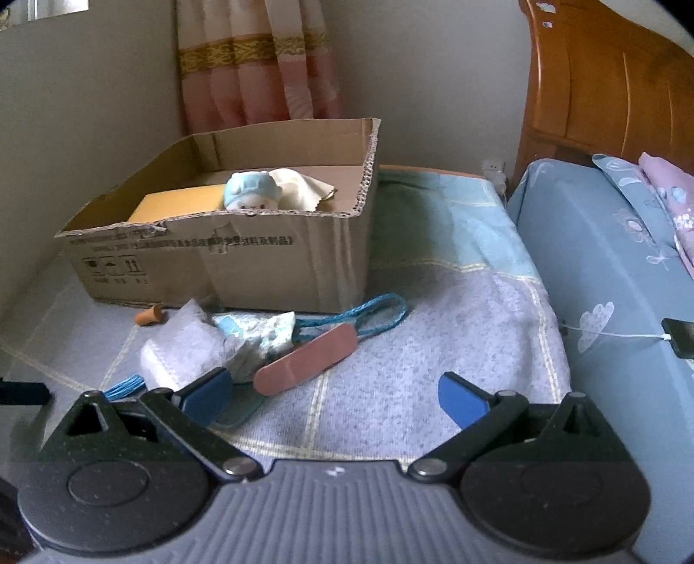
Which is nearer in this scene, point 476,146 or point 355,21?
point 355,21

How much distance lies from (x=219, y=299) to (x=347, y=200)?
0.17 metres

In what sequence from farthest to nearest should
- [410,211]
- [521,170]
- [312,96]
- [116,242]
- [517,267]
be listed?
[521,170] → [312,96] → [410,211] → [517,267] → [116,242]

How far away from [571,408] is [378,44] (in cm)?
113.4

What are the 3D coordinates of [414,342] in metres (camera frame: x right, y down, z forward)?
(0.051, 0.029, 0.203)

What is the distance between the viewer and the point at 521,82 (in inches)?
31.25

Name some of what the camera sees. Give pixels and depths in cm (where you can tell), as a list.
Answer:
- small blue plush [251,193]: 24.5 cm
- yellow sponge [173,201]: 26.4 cm
- crumpled blue-white tissue pack [256,342]: 18.3 cm
- wooden headboard [607,78]
- cream cloth [304,184]: 28.5 cm
- cable [627,335]

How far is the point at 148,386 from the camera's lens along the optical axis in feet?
0.54

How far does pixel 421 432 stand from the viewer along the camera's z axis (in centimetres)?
15.8

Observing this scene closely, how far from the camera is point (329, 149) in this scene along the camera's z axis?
15.06 inches

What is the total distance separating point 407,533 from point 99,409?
81 mm

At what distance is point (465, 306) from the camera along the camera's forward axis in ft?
0.72

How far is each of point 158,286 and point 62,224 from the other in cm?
33.5

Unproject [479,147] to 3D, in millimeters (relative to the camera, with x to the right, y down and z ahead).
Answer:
(525, -547, 1007)

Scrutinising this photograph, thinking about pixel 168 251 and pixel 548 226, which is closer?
pixel 168 251

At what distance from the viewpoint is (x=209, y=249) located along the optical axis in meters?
0.19

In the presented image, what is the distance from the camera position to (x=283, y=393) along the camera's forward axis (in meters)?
0.18

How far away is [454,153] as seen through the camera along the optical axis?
1042 millimetres
